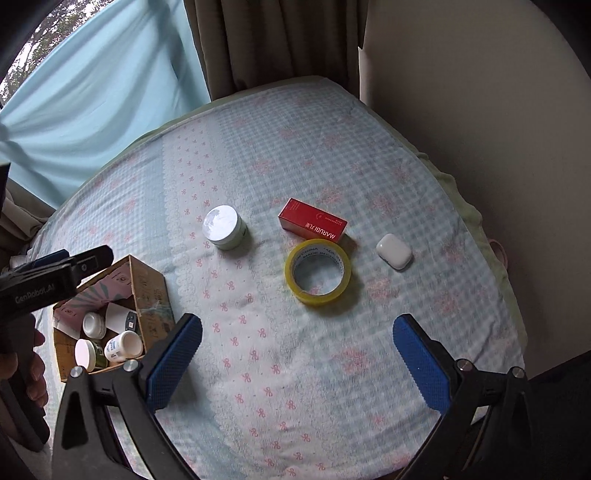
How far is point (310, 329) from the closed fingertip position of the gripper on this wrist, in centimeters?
21.3

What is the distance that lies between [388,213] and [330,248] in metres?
0.14

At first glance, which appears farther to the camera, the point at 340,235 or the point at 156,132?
the point at 156,132

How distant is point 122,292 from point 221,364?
24.5 centimetres

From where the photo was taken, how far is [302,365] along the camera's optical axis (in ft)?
1.00

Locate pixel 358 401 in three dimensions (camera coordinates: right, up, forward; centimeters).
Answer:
(9.1, -22.0, 26.8)

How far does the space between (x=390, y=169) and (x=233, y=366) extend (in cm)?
47.4

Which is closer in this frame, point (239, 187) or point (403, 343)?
point (403, 343)

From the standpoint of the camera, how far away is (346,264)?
1.069ft

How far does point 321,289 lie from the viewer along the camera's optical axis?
351mm

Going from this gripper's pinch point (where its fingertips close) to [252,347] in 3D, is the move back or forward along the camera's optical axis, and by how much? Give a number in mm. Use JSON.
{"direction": "forward", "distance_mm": 194}

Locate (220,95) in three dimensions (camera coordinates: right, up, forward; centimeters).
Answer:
(-27.9, 58.0, 65.9)

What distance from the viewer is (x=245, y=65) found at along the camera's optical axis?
0.57m

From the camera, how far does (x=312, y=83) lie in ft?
1.94

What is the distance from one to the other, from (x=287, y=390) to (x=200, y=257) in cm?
27.7

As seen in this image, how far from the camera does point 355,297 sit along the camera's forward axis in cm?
33.8

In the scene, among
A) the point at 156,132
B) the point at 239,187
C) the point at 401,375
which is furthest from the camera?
the point at 156,132

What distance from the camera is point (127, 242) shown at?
424 mm

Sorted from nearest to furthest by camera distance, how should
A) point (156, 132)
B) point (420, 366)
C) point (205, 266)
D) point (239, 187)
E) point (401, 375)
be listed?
point (420, 366) → point (401, 375) → point (205, 266) → point (239, 187) → point (156, 132)

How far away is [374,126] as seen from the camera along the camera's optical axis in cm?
48.0

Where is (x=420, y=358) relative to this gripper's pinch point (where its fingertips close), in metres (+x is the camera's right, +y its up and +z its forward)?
(0.053, -0.010, -0.051)

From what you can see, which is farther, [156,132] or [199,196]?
[156,132]

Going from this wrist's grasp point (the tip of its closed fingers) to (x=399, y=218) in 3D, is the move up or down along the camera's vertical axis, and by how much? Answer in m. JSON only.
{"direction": "up", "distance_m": 0.097}

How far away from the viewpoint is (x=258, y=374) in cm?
30.4

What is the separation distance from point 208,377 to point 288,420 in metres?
0.14

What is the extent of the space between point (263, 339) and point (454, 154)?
26.82 inches

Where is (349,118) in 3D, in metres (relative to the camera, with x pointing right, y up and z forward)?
(0.139, 0.347, 0.505)
